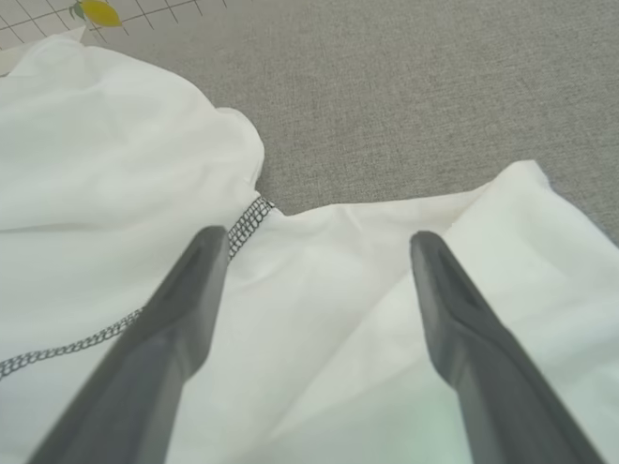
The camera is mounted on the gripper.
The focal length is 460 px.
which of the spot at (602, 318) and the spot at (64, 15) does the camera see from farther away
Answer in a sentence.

The spot at (64, 15) is the more distant one.

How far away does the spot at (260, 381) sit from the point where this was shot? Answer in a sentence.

The camera is 6.0 in from the spot at (260, 381).

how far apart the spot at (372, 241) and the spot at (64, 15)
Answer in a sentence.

It's about 32.8 in.

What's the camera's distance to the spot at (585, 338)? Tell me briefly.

5.3 in from the camera.

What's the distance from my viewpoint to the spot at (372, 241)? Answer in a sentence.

Its depth is about 6.7 in.

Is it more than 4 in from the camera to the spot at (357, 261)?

Yes.

